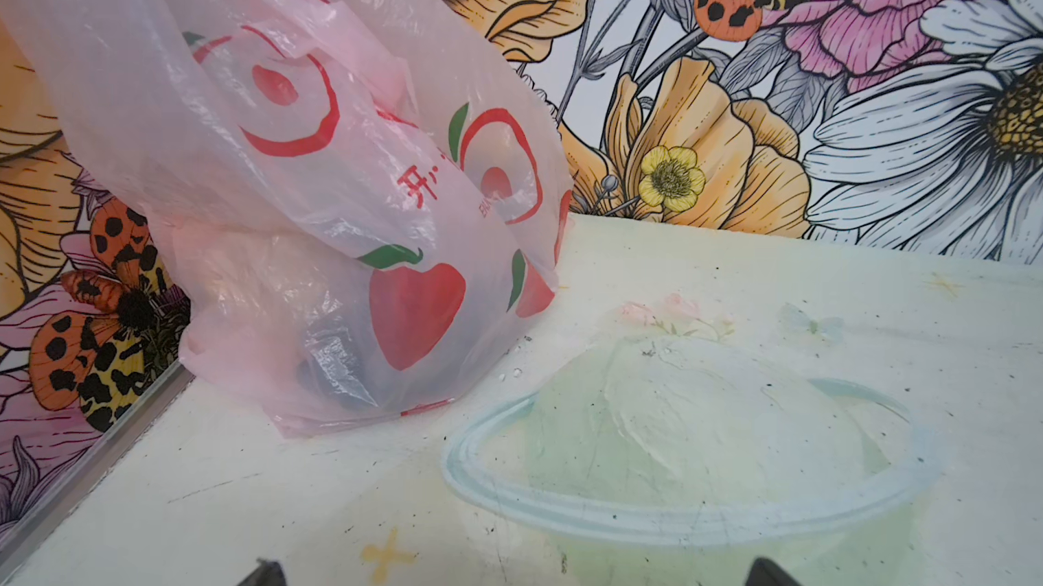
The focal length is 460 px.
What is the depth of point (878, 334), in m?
0.333
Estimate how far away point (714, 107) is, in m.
0.386
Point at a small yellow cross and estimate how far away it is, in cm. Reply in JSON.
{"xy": [377, 554], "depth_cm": 20.7}
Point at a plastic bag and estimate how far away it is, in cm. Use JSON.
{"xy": [349, 191], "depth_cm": 18.7}
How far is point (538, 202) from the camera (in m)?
0.296
